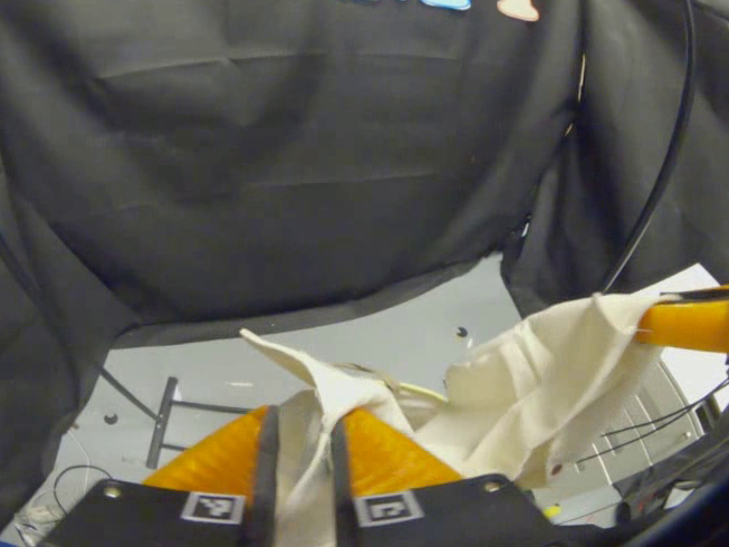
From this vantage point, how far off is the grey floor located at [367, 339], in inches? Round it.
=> ~45 inches.
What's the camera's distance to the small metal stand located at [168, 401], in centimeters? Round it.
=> ~87 centimeters.
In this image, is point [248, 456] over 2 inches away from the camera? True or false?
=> True.
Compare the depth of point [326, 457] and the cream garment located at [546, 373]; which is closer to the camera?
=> Point [326, 457].
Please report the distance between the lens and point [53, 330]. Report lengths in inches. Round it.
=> ~27 inches.
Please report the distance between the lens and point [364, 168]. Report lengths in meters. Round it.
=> ~0.87 meters.
